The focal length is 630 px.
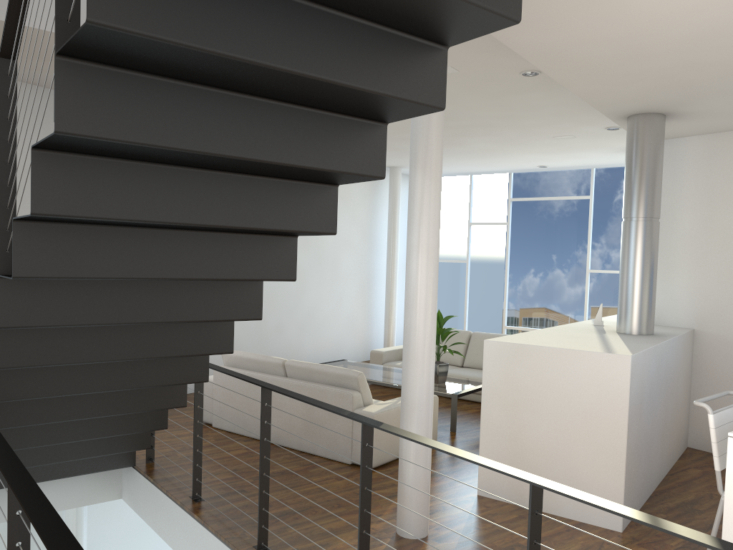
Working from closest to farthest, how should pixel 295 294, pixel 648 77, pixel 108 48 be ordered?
1. pixel 108 48
2. pixel 648 77
3. pixel 295 294

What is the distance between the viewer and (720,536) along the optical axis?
9.83 feet

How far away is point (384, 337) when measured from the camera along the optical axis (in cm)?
789

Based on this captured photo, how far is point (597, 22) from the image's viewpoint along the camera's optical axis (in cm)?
247

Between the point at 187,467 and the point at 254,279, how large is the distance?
6.45 ft

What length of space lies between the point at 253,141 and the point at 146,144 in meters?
0.28

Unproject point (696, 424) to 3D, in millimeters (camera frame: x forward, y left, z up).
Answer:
(4465, -2319, -933)

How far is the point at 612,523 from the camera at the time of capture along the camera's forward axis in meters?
3.03

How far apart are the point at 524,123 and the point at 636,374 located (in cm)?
275

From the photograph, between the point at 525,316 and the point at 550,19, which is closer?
the point at 550,19

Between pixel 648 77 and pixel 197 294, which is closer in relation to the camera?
pixel 197 294

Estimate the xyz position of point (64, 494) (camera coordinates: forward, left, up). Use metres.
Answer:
(3.72, 1.77, -1.19)

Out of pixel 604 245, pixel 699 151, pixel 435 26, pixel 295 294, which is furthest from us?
pixel 604 245

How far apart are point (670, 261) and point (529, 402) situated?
81.7 inches

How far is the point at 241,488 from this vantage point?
3.41 metres

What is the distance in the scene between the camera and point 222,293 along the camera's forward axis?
7.92 feet

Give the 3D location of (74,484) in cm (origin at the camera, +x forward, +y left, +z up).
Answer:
(375, 173, -114)

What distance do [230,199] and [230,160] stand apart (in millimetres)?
251

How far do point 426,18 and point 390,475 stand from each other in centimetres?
279

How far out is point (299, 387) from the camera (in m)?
4.09

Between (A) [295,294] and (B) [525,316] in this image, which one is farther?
(B) [525,316]

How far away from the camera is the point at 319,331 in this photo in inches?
282

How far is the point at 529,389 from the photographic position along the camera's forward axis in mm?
3255
